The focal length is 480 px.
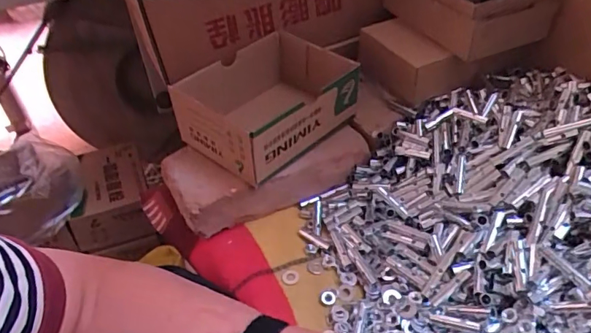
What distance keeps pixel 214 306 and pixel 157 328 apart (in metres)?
0.040

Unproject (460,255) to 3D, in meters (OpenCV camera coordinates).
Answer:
(0.152, 0.083, 0.441)

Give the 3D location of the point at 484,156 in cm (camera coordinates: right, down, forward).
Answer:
(19.5, -1.0, 49.4)

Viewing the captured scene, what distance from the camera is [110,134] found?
3.748 feet

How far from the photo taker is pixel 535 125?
48.8 cm

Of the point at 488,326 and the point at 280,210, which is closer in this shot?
the point at 488,326

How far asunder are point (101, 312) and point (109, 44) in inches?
31.73

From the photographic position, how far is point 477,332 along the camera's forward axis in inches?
15.50

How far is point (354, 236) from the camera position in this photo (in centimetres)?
50.6

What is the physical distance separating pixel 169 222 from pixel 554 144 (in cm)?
43.8

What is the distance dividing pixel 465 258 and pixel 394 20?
1.137 ft

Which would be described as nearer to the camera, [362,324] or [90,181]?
[362,324]

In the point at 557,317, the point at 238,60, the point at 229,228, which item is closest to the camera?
the point at 557,317

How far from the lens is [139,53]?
0.986 metres

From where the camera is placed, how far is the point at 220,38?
61.1cm

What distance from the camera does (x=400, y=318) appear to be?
1.404ft

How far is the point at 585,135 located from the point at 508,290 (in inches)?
6.31

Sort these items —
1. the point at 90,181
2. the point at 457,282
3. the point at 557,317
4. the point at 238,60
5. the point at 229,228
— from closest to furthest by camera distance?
1. the point at 557,317
2. the point at 457,282
3. the point at 229,228
4. the point at 238,60
5. the point at 90,181

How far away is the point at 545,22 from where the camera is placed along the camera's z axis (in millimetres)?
567

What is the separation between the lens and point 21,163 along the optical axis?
771 mm

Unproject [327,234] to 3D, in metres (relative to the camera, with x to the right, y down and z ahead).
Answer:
(0.036, 0.075, 0.523)

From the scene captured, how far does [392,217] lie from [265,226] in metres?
0.142
